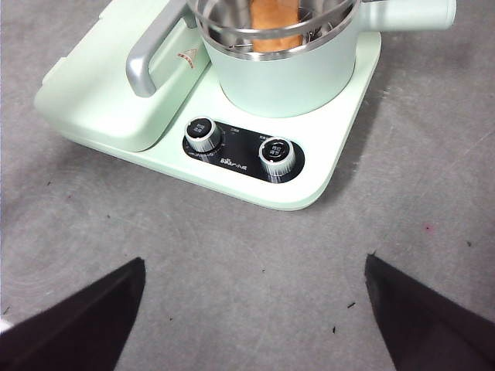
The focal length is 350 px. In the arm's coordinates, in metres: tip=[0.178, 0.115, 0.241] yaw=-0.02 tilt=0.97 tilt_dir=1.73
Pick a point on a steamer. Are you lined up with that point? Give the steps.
Steamer: pixel (282, 77)
Going straight down, the gripper lands at: (316, 353)
Error right in the picture ~ 0.000 m
Error up in the picture ~ 0.216 m
Picture right, in the arm's axes = (cos(yaw), sin(yaw)) = (cos(-0.02), sin(-0.02)) = (1.000, -0.020)
Picture up, in the arm's axes = (-sin(yaw), cos(yaw)) = (0.020, 1.000)
Move = error right * picture right + error up * picture up = 0.000 * (1.000, -0.020) + 0.216 * (0.020, 1.000) = (0.004, 0.216) m
Goal = tip + move = (0.178, 0.115) + (0.004, 0.216) = (0.182, 0.331) m
Distance to move = sqrt(0.004**2 + 0.216**2) = 0.216 m
Lined up (within 0.02 m)? 0.216 >= 0.02, so no
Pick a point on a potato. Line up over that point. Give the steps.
Potato: pixel (274, 18)
Going straight down, the gripper lands at: (316, 353)
Error right in the picture ~ -0.001 m
Error up in the picture ~ 0.262 m
Picture right, in the arm's axes = (cos(yaw), sin(yaw)) = (cos(-0.02), sin(-0.02)) = (1.000, -0.020)
Picture up, in the arm's axes = (-sin(yaw), cos(yaw)) = (0.020, 1.000)
Move = error right * picture right + error up * picture up = -0.001 * (1.000, -0.020) + 0.262 * (0.020, 1.000) = (0.004, 0.262) m
Goal = tip + move = (0.178, 0.115) + (0.004, 0.262) = (0.182, 0.377) m
Distance to move = sqrt(0.004**2 + 0.262**2) = 0.262 m
Already lined up (within 0.02 m)? 0.262 >= 0.02, so no
